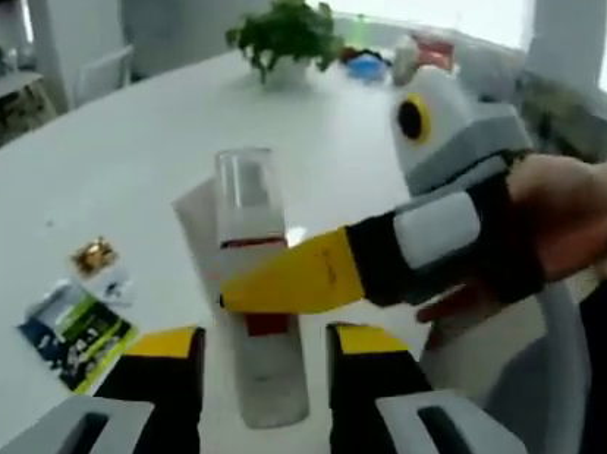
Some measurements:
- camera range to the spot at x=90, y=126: 723 mm.
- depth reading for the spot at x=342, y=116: 812 mm.
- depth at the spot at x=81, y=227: 430 mm.
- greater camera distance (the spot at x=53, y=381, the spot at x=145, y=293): The spot at x=145, y=293.
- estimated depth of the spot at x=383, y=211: 518 mm.
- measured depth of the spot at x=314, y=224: 486 mm.
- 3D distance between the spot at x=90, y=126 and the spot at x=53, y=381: 762 mm.
